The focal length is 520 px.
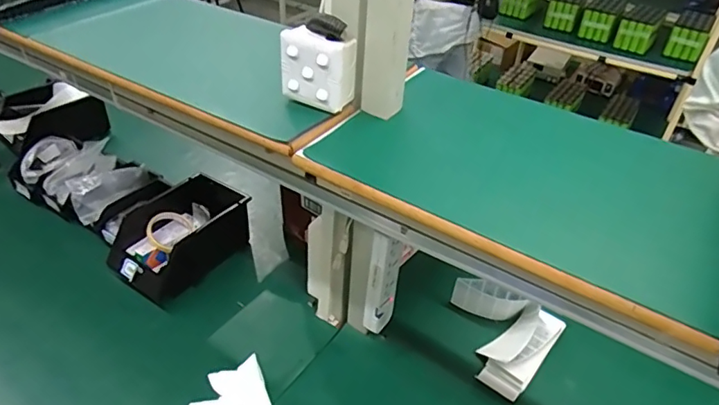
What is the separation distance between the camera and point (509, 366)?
2.927 feet

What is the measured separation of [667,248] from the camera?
0.556 m

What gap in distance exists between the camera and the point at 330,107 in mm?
643

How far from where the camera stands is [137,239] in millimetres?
1044

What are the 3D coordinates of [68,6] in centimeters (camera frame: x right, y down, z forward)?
(-54.7, -36.8, 97.1)

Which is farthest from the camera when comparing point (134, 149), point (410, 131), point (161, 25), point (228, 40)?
point (134, 149)

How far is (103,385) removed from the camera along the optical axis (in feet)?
2.842

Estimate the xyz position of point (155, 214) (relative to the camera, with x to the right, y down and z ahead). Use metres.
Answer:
(-0.426, 0.025, 1.078)

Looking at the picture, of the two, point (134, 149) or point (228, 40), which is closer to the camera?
point (228, 40)

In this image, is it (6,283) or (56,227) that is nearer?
(6,283)

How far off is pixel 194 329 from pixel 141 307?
0.375 feet

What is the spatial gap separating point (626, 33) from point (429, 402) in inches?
93.76

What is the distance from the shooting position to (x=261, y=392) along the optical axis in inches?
33.22

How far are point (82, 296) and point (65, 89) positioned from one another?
0.761 metres

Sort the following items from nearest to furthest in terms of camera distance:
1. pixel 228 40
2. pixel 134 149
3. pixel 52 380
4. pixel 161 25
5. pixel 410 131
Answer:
pixel 410 131, pixel 52 380, pixel 161 25, pixel 228 40, pixel 134 149

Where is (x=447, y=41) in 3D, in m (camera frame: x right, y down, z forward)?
(0.381, -0.696, 2.241)

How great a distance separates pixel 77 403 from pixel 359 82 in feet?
2.257

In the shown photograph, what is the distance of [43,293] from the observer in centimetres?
96.1

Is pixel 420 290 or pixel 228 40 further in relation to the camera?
pixel 228 40

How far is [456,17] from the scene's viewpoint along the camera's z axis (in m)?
2.169

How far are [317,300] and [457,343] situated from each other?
0.271m

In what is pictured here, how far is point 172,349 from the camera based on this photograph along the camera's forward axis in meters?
0.923

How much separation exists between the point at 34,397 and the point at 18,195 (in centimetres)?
61.0
